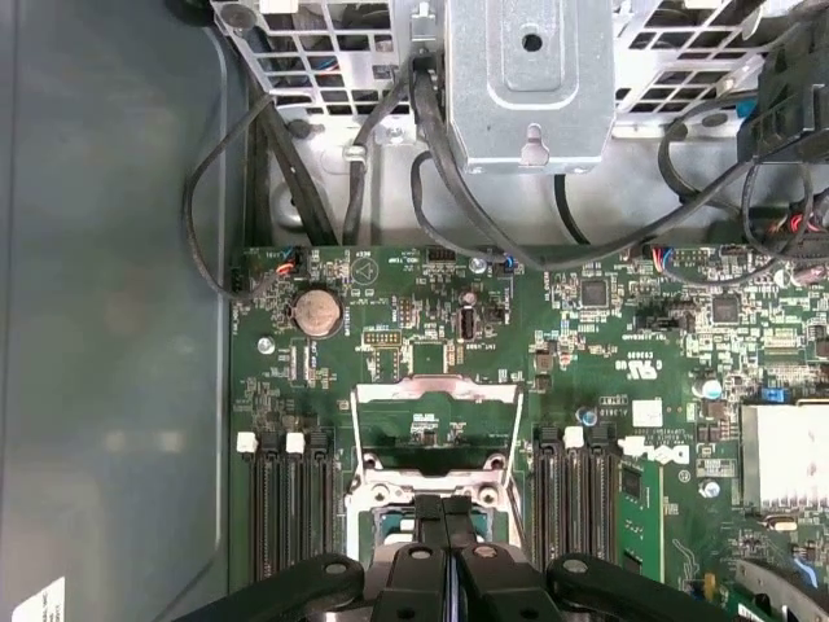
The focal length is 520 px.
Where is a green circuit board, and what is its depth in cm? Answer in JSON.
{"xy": [609, 340], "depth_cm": 22.7}
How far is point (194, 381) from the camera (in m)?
0.200
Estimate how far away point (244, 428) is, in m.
0.228
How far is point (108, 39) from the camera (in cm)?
14.5
